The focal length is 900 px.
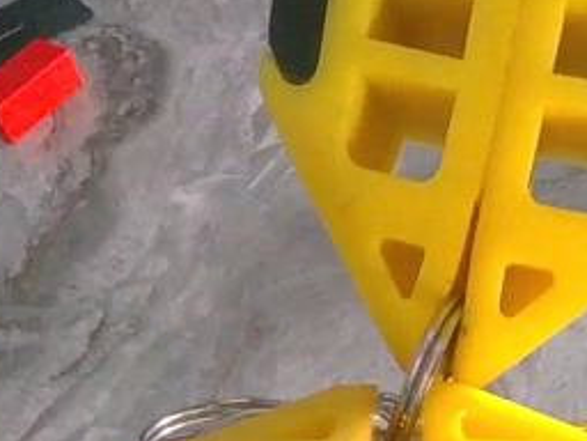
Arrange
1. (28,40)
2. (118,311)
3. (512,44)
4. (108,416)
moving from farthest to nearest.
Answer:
(28,40) → (118,311) → (108,416) → (512,44)

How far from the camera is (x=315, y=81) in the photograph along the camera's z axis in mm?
93

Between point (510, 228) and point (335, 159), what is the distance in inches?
0.75

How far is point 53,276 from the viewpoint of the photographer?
0.48 metres

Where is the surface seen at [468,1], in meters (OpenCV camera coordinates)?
(0.018, -0.022, 0.089)

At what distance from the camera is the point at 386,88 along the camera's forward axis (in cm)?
9.3

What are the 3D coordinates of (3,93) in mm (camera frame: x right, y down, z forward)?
(-170, -76, 542)

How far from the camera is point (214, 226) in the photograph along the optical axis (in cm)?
48.6

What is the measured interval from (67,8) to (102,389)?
284mm

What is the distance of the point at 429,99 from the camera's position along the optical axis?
92mm

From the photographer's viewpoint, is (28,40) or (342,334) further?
(28,40)

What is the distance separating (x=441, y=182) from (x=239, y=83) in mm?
473

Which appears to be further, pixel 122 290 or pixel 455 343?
pixel 122 290

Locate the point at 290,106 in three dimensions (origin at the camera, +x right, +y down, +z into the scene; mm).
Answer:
(0, -12, 94)

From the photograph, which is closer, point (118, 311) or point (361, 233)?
point (361, 233)

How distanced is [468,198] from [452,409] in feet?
0.07

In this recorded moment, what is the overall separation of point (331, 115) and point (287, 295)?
14.14 inches

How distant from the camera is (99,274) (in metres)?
0.48

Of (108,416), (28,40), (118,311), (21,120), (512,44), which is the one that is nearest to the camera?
(512,44)

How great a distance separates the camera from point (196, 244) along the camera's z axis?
1.575ft

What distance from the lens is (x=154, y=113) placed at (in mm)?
551

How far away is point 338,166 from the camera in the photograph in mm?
94
